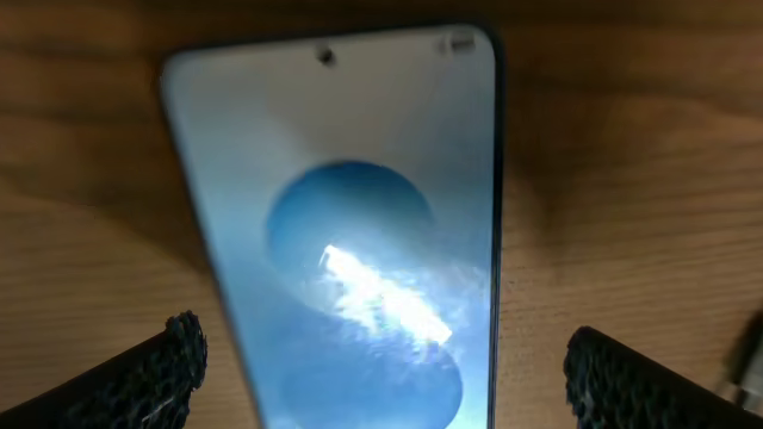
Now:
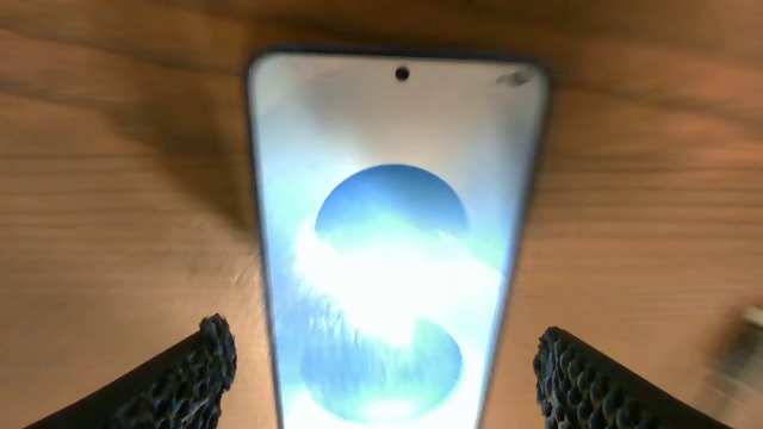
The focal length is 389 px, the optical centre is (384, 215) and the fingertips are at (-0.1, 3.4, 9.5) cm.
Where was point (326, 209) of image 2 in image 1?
[273, 217]
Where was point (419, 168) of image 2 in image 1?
[369, 164]
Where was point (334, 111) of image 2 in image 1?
[259, 108]
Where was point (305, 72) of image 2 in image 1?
[220, 69]
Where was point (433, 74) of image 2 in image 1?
[361, 52]
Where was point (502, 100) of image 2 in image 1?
[446, 72]
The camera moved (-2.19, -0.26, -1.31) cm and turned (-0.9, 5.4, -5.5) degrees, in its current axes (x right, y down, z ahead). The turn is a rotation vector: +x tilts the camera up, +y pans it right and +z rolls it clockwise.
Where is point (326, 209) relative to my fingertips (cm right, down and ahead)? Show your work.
In image 1: (273, 217)
Lens distortion: small
With the camera's turn undone = (273, 217) rotated by (0.9, -5.4, 5.5) degrees = (233, 198)
Disparity in x = 233 - 326 = -93 px
Pixels from centre = 233 - 384 = -151 px
Depth = (focal length · move right - pixels from centre · move ahead) / disparity = (389 · (-2.19) - (-151) · (-1.31)) / (-93) = (-851.91 - 197.81) / (-93) = -1049.72 / (-93) = 11.3 cm
Right of the camera = (x - centre x) · depth / focal length = (326 - 384) · 11.3 / 389 = -1.7 cm
Down from the camera = (y - centre y) · depth / focal length = (209 - 215) · 11.3 / 389 = -0.2 cm
Offset = (right, down, depth) - fingertips = (-1.7, -0.2, 11.3) - (-0.1, 3.4, 9.5) = (-1.6, -3.6, 1.8) cm
If I closed now, would that point be between the fingertips? no
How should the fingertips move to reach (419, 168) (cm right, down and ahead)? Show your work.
In image 1: (369, 164)
Lens distortion: small
With the camera's turn undone = (369, 164) rotated by (0.9, -5.4, 5.5) degrees = (337, 154)
Disparity in x = 337 - 419 = -82 px
Pixels from centre = 337 - 384 = -47 px
Depth = (focal length · move right - pixels from centre · move ahead) / disparity = (389 · (-2.19) - (-47) · (-1.31)) / (-82) = (-851.91 - 61.57) / (-82) = -913.48 / (-82) = 11.1 cm
Right of the camera = (x - centre x) · depth / focal length = (419 - 384) · 11.1 / 389 = 1.0 cm
Down from the camera = (y - centre y) · depth / focal length = (168 - 215) · 11.1 / 389 = -1.3 cm
Offset = (right, down, depth) - fingertips = (1.0, -1.3, 11.1) - (-0.1, 3.4, 9.5) = (1.1, -4.7, 1.6) cm
If I closed now, would that point be between the fingertips? no
